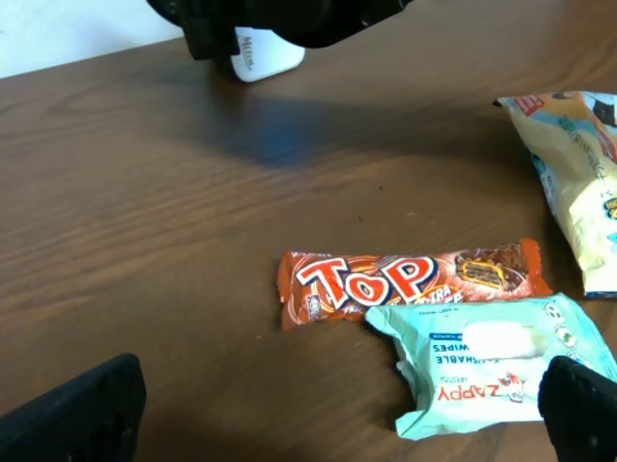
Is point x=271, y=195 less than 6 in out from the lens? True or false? False
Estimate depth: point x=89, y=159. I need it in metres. It's about 0.370 m away.
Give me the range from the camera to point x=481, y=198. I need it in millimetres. About 324 mm from the camera.
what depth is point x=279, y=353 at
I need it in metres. Roughly 0.245 m.
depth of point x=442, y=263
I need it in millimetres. About 259 mm from the camera.
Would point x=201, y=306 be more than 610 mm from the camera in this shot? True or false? False
